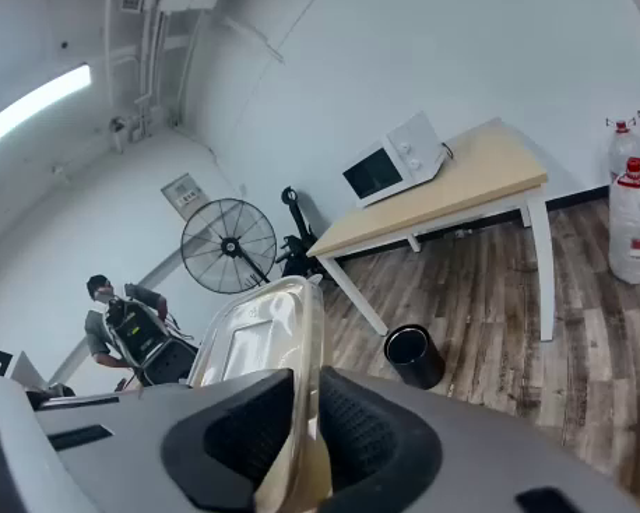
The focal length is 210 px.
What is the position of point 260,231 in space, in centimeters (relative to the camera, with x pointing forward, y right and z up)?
(180.4, -51.5, 22.1)

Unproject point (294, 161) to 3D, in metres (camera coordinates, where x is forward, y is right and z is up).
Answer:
(2.195, -0.271, 1.032)

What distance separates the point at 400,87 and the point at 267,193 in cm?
198.1

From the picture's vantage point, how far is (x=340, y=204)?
2.282 meters

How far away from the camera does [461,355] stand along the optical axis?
92.0cm

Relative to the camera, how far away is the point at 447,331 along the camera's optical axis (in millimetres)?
1090

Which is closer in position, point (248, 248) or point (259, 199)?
point (248, 248)

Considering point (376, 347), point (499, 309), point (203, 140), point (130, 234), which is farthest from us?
point (203, 140)

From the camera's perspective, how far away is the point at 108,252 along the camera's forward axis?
1.853 m

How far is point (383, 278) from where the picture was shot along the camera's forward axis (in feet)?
6.335

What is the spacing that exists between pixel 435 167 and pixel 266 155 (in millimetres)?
2044

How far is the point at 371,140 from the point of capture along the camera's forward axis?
1.658m

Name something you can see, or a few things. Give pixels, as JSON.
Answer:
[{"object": "bin", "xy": [414, 355]}, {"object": "container", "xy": [273, 351]}]

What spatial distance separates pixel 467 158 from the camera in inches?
30.79

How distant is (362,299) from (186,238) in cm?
144.4

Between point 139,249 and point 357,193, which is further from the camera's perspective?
point 139,249

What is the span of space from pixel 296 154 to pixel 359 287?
151.4 centimetres

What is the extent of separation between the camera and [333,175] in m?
2.081
